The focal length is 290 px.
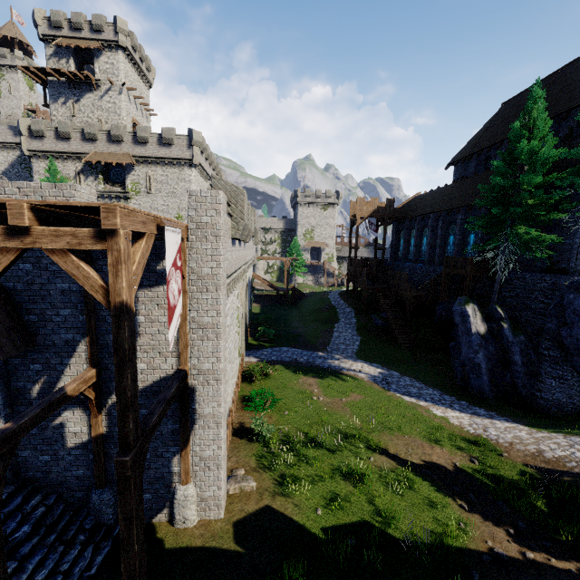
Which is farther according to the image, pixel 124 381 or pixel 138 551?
pixel 138 551

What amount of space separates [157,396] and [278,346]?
63.5ft

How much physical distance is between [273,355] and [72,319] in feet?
60.7

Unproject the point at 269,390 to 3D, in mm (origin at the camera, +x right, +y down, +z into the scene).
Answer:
(-1249, 6135, 17766)

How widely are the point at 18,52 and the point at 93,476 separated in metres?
96.3

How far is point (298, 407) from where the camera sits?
17.4m

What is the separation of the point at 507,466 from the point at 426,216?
2813cm

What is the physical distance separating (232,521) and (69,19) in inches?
2303

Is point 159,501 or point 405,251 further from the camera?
point 405,251

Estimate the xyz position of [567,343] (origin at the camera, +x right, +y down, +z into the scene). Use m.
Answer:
(15.32, 2.97, 15.99)

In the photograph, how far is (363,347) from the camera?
90.9 feet

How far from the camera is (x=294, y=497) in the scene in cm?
1082

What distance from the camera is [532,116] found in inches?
684

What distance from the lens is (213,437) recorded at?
9.47 meters

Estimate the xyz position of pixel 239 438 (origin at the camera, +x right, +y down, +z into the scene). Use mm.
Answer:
(-2495, 7349, 14383)

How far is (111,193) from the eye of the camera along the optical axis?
36.6 m

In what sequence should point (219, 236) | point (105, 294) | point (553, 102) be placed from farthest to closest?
point (553, 102) → point (219, 236) → point (105, 294)

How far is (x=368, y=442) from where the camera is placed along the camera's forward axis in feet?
47.1

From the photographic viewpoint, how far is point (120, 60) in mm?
39750

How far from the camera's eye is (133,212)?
5066 mm

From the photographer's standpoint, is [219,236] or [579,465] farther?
[579,465]

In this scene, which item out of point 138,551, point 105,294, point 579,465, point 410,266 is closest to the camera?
point 105,294

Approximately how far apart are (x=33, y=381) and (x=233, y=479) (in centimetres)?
772
